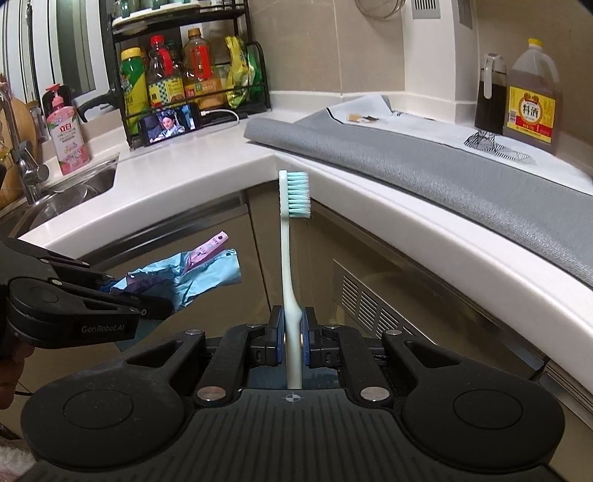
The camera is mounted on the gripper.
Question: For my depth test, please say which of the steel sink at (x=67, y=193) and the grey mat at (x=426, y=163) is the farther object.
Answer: The steel sink

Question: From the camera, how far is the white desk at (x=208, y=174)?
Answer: 33.6 cm

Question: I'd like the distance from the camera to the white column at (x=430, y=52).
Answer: 48.2 cm

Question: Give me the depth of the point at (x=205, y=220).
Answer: 36.8 cm

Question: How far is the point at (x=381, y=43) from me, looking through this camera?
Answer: 49.7 cm

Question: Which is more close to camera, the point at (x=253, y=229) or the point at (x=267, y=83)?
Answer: The point at (x=253, y=229)

